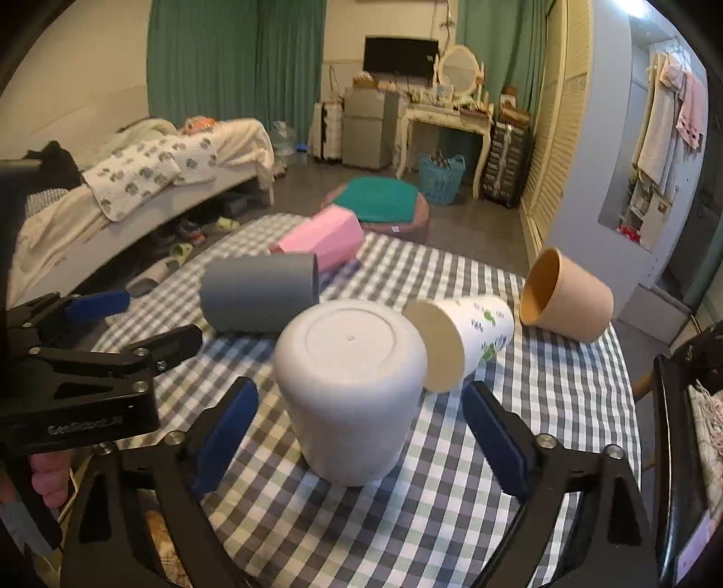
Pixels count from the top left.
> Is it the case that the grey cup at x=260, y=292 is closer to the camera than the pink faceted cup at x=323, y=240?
yes
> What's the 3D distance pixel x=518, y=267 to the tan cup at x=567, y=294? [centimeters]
approximately 133.0 cm
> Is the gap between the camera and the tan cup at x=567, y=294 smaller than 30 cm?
yes
